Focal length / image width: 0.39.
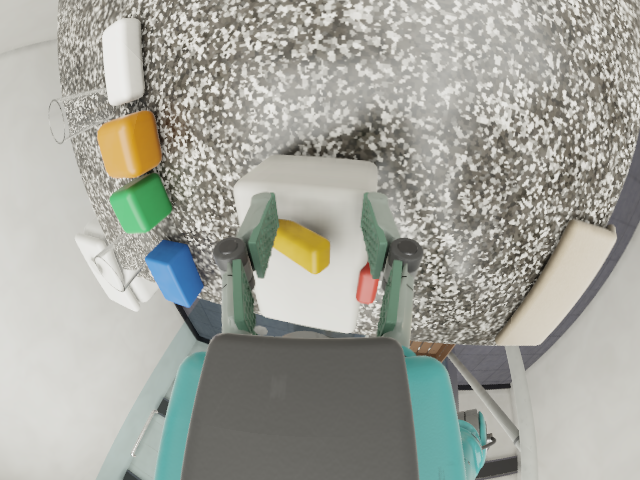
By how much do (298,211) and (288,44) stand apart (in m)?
0.14

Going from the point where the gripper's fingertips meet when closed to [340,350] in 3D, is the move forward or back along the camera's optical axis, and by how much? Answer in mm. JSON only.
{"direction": "back", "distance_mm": 102}

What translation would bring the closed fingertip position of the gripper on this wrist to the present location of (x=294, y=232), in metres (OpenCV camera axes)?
(-0.015, 0.005, 0.020)

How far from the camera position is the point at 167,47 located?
168 millimetres

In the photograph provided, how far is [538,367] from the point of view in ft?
5.28

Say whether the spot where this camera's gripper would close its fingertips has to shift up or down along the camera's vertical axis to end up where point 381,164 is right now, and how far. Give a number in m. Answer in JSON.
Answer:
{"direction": "up", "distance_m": 0.055}

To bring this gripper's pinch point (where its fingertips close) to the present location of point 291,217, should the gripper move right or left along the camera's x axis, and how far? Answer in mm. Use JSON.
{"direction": "left", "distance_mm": 19}

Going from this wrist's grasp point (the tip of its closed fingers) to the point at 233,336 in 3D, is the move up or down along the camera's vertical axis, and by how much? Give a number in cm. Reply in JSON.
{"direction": "down", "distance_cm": 2.5}

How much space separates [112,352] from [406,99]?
237.0cm

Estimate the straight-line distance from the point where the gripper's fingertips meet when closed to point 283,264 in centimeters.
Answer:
7.1

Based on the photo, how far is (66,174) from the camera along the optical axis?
95.2cm

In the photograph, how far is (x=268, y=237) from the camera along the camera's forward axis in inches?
5.05

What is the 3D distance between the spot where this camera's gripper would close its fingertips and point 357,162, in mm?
86

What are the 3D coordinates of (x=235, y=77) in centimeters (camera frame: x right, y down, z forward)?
(-7.5, -14.5, 18.3)

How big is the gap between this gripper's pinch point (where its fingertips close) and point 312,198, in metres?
0.03

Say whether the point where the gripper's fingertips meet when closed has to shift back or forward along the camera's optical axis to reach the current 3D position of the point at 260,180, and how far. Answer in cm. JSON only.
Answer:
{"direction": "forward", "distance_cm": 2.8}

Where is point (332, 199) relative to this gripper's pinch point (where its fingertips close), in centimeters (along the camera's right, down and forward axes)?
(0.8, -1.5, 1.7)

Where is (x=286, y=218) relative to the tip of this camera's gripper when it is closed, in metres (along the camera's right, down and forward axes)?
(-0.022, -0.005, 0.032)

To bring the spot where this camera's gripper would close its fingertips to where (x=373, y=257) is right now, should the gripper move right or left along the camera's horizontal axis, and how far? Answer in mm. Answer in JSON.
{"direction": "right", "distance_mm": 25}

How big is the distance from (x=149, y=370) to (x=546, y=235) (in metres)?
2.80
